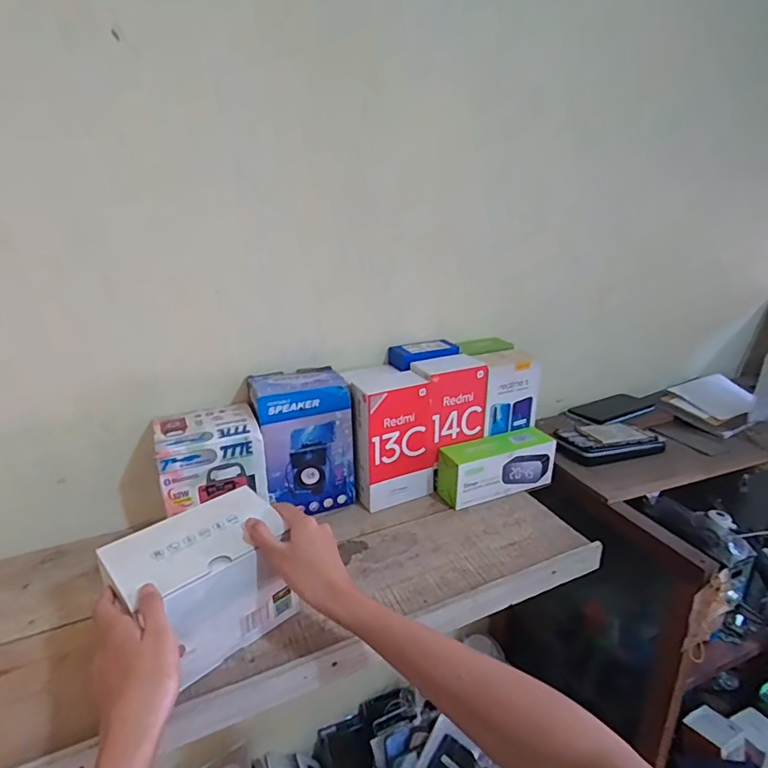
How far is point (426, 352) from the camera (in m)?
0.733
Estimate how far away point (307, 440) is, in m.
0.639
